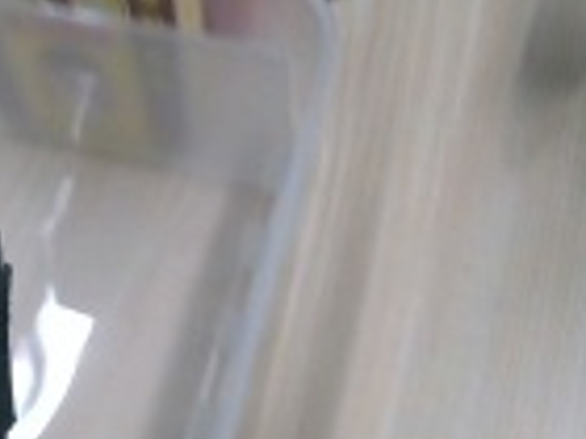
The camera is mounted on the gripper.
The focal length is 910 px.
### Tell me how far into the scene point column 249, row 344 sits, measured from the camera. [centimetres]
approx. 19.4 centimetres

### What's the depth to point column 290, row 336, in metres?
approx. 0.244 metres

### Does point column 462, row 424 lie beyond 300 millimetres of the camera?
no

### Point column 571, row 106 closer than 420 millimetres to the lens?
yes

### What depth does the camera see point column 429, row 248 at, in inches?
approx. 10.2 inches

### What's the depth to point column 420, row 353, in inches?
approx. 9.6 inches

